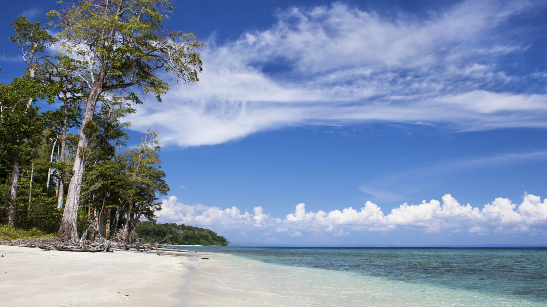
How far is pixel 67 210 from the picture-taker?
58.0 feet

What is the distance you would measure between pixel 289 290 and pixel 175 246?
73.2 metres

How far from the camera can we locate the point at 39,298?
511 cm

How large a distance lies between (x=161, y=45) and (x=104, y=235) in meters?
22.5

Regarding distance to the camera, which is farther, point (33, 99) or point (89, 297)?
point (33, 99)

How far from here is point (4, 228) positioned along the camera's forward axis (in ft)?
55.3

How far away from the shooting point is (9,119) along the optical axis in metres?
20.6

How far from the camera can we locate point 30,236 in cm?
1794

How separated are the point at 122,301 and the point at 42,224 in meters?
20.9

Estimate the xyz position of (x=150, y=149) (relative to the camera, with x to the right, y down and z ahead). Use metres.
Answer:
(-14.51, -0.45, 34.44)

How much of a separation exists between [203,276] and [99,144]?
68.2 ft

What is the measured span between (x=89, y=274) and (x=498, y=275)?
2180cm

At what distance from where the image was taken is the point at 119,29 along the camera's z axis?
1977 cm

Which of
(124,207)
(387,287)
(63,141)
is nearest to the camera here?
(387,287)

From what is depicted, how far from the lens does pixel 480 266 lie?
81.7 feet

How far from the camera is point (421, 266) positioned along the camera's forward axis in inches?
996

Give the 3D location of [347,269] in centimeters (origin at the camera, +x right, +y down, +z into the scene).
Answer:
(540, 841, 2127)

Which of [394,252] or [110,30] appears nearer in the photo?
[110,30]

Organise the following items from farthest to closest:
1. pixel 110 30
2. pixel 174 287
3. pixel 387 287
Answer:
1. pixel 110 30
2. pixel 387 287
3. pixel 174 287

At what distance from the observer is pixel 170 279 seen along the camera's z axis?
963cm

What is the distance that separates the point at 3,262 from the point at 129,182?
81.1ft

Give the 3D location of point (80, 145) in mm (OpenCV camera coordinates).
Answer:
(-12173, -511, 18438)

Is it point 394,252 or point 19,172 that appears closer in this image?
point 19,172
